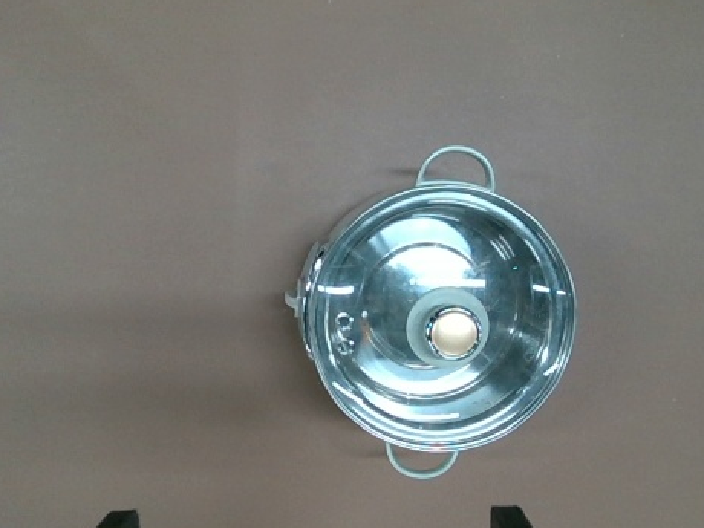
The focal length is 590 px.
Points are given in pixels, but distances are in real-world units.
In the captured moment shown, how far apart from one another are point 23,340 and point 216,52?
376 mm

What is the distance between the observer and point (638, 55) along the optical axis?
0.649m

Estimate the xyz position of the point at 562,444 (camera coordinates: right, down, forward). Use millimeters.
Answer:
(246, 211, 676)

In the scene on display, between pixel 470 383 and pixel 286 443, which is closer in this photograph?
pixel 470 383

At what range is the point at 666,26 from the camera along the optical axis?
648mm

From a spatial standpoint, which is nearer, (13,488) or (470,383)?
(470,383)

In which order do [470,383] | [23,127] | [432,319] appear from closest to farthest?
[432,319]
[470,383]
[23,127]

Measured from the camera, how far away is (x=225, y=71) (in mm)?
635

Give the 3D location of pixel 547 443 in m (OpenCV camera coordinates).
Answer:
(0.228, 0.209, 0.676)

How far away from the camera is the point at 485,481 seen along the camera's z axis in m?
0.676

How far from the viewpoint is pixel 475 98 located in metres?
0.646

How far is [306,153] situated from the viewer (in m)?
0.644

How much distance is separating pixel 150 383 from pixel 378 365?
267 mm

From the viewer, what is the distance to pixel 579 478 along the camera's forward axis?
2.231 feet

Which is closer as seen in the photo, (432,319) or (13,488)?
(432,319)

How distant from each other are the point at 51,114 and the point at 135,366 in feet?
0.926

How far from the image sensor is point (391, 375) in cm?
57.1

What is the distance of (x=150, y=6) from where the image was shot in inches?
24.71

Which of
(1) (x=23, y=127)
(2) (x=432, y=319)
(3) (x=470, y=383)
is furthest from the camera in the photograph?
(1) (x=23, y=127)

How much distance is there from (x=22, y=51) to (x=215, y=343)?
1.192 ft

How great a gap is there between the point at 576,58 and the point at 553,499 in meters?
0.500

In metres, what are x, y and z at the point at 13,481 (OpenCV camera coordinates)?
(-0.386, 0.247, 0.655)

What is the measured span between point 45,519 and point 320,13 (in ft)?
2.104
